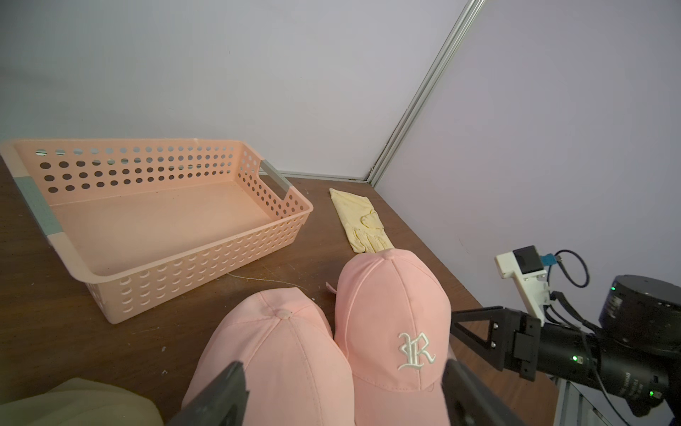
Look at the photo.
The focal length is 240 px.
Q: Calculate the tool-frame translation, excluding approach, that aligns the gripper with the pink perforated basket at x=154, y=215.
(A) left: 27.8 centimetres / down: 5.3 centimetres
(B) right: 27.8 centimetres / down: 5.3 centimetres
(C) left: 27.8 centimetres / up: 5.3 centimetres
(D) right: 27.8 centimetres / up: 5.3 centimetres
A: (A)
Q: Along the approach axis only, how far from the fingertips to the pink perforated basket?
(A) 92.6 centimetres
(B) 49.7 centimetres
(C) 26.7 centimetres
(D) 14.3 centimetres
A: (C)
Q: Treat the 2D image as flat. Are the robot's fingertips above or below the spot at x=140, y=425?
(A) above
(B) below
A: (A)
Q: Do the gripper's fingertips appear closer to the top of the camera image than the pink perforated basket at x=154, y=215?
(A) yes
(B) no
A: (B)
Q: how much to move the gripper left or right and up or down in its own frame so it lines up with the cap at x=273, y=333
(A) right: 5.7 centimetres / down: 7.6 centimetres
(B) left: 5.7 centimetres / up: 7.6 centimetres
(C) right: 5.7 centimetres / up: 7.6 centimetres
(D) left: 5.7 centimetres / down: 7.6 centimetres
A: (D)
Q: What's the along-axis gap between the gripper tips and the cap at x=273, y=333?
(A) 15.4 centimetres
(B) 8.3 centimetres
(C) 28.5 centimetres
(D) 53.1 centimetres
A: (B)
